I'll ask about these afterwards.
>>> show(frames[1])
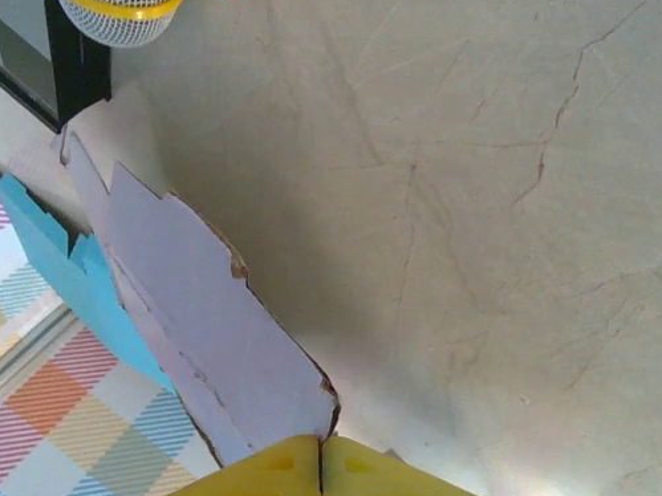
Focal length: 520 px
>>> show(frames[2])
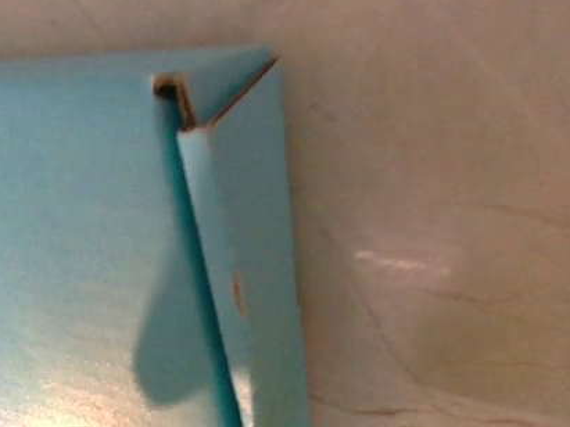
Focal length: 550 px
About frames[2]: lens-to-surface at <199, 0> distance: 3in.
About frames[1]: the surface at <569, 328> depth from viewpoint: 10in.
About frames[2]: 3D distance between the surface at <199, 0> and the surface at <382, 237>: 2in.
